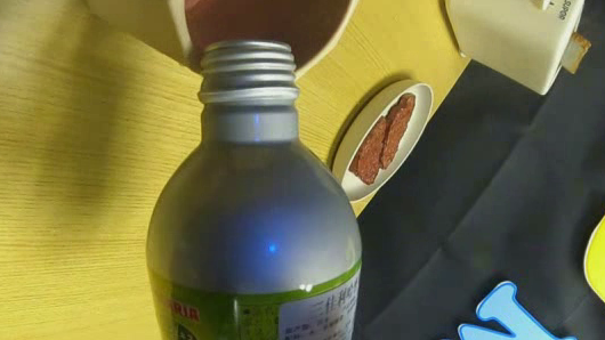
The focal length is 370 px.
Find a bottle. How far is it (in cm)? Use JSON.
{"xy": [251, 226], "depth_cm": 8.2}
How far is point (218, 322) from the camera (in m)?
0.09
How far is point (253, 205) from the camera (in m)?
0.08
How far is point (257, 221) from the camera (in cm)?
8.2
